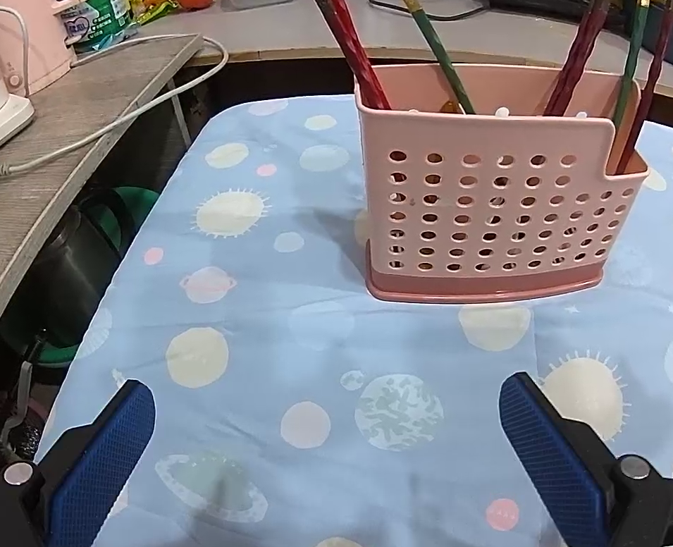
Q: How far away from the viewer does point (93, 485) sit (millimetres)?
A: 69 millimetres
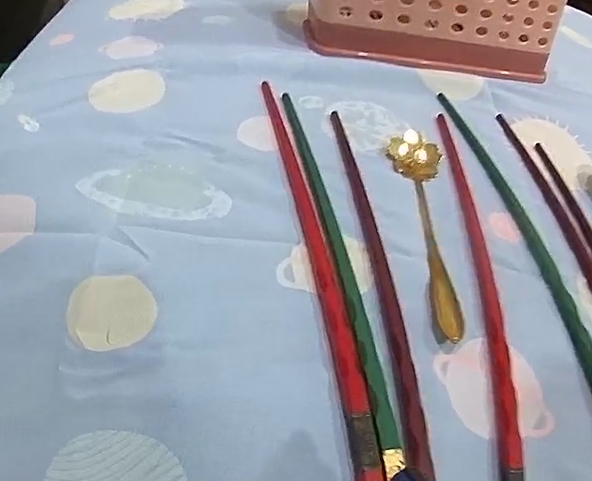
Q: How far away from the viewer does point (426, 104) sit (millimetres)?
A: 293 millimetres
